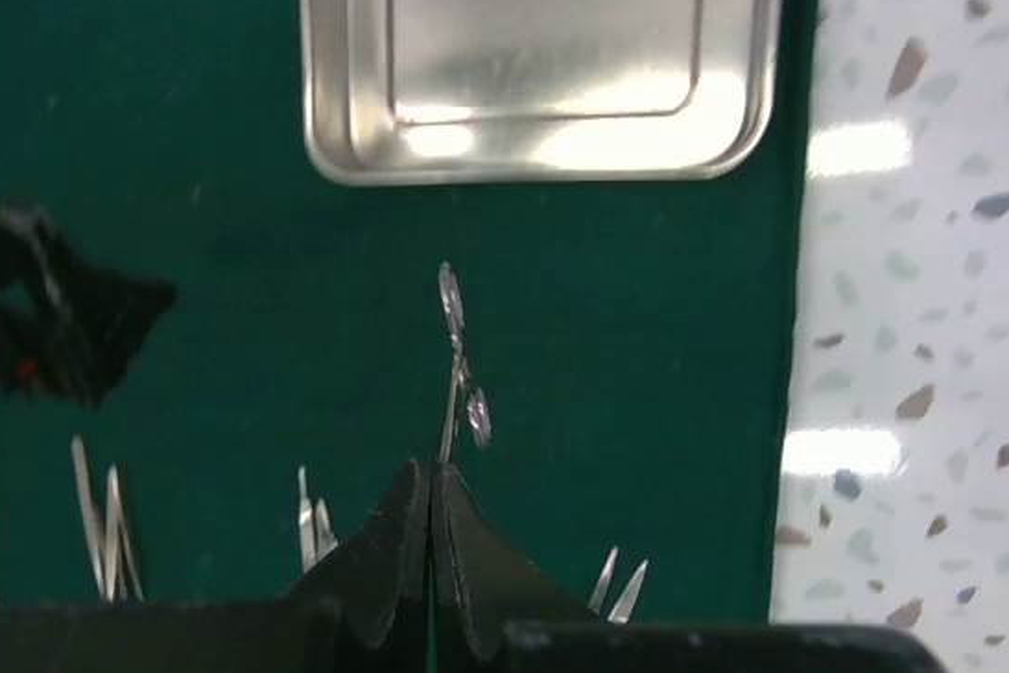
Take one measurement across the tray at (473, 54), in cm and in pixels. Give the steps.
Actual size ~ 24.4 cm
Edges: (305, 57), (773, 57)
Size in pixels = 773 - 305 = 468 px
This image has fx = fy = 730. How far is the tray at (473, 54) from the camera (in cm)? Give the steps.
Distance = focal length * actual size / size in pixels = 730 * 24.4 / 468 = 38.1 cm
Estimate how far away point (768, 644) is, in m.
0.032
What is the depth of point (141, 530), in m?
0.555
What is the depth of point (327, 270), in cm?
46.5
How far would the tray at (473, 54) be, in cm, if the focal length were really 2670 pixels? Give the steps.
Distance = focal length * actual size / size in pixels = 2670 * 24.4 / 468 = 139.2 cm
